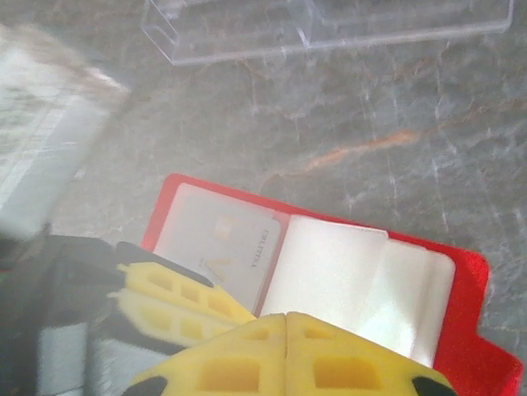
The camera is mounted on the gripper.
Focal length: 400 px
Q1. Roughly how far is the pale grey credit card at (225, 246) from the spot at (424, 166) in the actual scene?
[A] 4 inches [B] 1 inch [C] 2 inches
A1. A

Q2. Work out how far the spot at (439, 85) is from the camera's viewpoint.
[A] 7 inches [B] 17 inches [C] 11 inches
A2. A

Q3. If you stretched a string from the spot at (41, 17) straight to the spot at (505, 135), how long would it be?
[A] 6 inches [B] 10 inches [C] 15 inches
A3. C

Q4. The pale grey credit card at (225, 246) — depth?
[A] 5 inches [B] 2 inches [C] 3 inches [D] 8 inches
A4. D

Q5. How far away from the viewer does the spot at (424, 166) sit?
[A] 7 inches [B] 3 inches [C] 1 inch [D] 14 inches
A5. A

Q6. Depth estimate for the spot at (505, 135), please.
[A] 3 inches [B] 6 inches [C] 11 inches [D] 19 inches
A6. B

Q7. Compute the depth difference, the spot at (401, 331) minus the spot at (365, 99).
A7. -2 inches

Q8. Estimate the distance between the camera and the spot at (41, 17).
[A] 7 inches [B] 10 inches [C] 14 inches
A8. C

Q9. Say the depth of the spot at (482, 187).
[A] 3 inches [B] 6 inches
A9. B

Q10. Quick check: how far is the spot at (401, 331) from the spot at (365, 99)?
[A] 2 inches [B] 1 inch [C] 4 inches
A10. C

